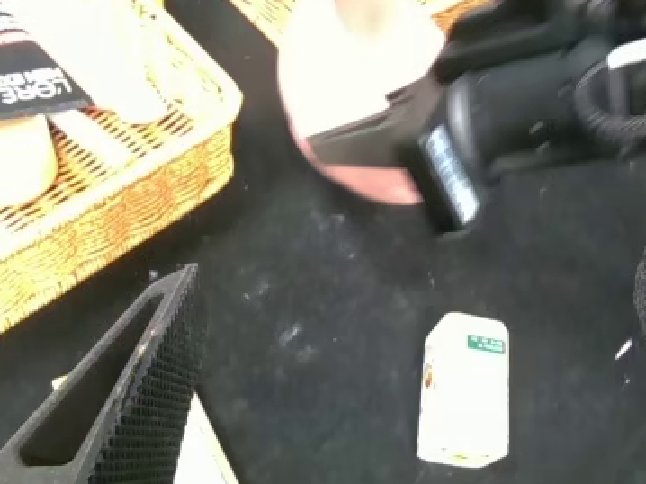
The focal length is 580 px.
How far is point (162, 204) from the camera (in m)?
0.350
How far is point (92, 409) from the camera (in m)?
0.085
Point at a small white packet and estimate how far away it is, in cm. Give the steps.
Location: (465, 393)
Edges: (421, 390), (508, 390)
Size in pixels = 508 − 421 = 87 px
True size ≈ 5.0 cm
Depth = focal length × true size / size in pixels = 580 × 5.0 / 87 = 33.3 cm
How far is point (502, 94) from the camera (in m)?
0.219
